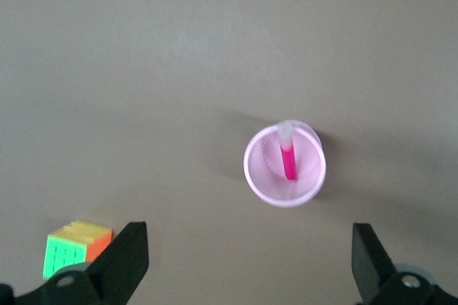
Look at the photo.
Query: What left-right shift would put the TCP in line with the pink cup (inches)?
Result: right 0.2
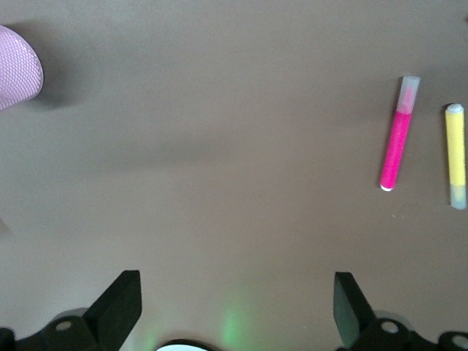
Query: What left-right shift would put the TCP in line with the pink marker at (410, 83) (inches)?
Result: right 6.3
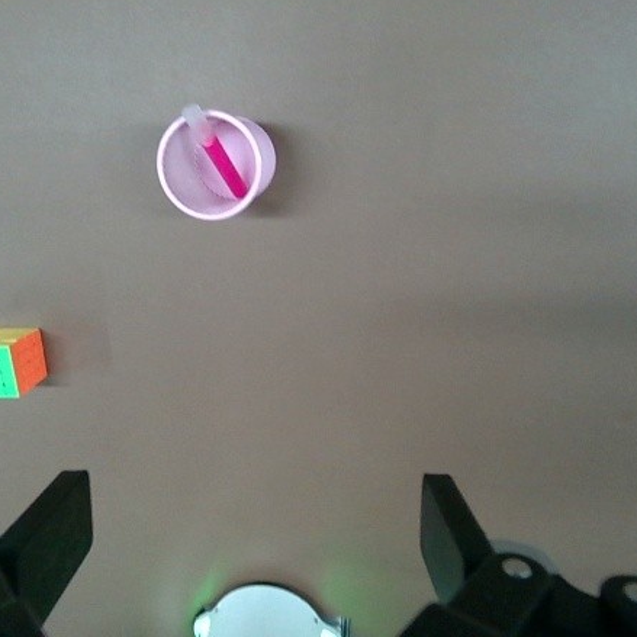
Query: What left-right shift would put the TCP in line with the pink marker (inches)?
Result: left 2.5
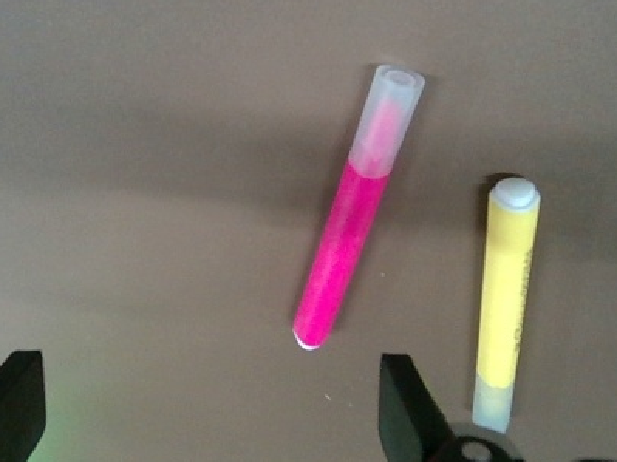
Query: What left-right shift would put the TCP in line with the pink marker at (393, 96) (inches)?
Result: right 2.2
